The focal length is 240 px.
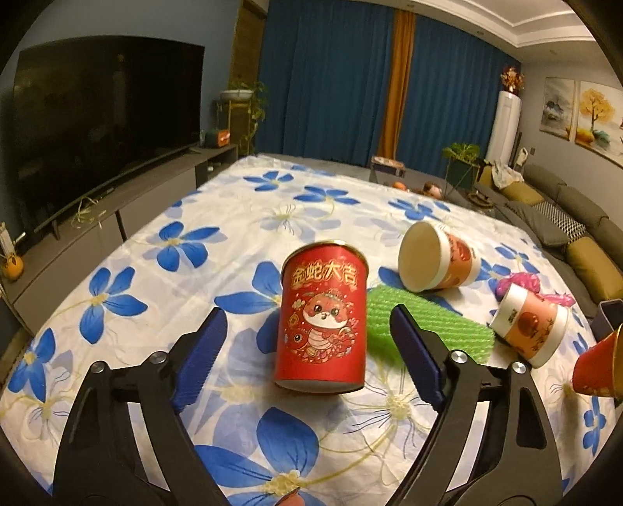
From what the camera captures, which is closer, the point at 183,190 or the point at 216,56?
the point at 183,190

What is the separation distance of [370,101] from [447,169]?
81.62 inches

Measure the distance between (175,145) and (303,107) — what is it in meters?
2.02

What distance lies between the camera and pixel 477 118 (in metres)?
2.29

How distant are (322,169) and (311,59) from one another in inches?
61.64

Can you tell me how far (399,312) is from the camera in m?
0.10

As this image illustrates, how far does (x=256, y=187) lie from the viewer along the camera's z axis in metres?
0.41

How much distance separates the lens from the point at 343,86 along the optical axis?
2.55 meters

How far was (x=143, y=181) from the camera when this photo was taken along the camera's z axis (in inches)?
42.63

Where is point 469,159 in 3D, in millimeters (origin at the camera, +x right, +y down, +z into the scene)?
(935, -514, 1084)

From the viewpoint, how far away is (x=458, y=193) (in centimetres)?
101.7

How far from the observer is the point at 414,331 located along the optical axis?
0.09 m

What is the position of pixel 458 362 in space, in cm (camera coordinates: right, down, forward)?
(5.2, 4.0, 6.3)

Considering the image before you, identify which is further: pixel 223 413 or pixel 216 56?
pixel 216 56

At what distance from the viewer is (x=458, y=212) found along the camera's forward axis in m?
0.46

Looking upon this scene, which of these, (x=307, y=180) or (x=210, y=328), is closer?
(x=210, y=328)

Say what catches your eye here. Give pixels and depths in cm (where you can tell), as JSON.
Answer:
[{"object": "green foam sleeve", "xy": [451, 325], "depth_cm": 15.7}, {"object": "TV", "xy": [97, 128]}]

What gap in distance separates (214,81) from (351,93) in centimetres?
173.6
